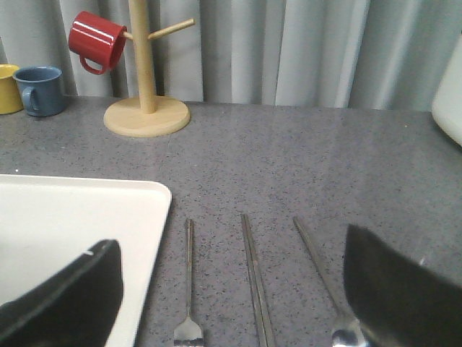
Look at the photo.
In a mirror-image copy of this picture, where would the spoon at pixel (347, 332) be relative to the fork at pixel (188, 335): left or right?
left
To line the fork at pixel (188, 335) up vertically with the spoon at pixel (347, 332) in the picture, must the fork at pixel (188, 335) slide to the right?
yes
